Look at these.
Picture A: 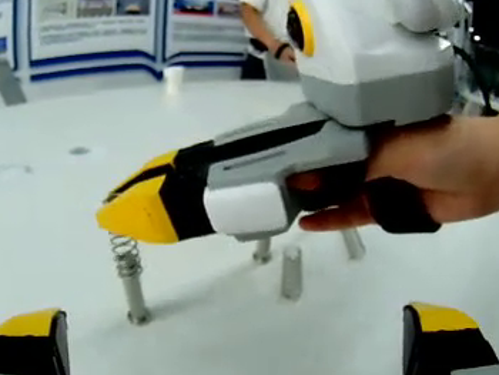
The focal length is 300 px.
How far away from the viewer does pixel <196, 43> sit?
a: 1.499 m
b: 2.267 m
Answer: b
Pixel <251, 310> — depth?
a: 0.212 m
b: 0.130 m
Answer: a
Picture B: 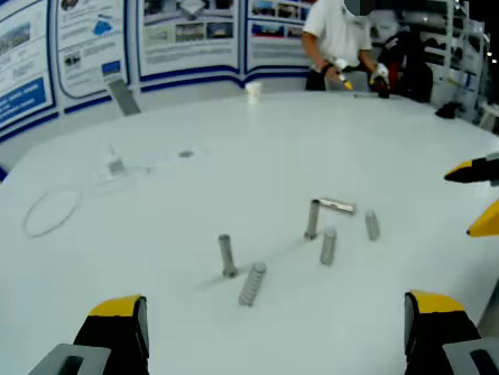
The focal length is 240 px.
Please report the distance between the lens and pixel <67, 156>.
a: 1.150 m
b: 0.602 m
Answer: b
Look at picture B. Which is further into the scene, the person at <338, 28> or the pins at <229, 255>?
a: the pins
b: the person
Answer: b
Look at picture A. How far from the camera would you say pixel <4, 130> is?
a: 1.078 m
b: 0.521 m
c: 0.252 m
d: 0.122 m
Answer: b
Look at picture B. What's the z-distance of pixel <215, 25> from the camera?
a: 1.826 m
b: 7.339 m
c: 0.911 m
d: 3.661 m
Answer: a
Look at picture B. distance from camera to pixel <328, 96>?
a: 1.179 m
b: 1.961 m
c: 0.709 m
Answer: a
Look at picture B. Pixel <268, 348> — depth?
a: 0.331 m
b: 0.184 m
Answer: b
